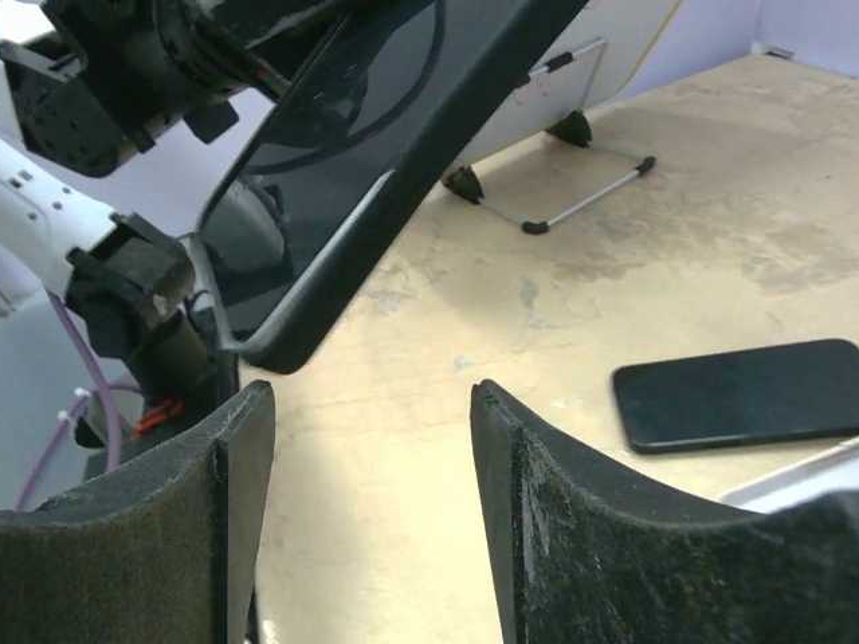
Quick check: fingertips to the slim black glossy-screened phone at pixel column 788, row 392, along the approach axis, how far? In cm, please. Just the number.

10.6

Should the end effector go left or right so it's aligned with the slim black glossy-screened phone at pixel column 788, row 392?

right

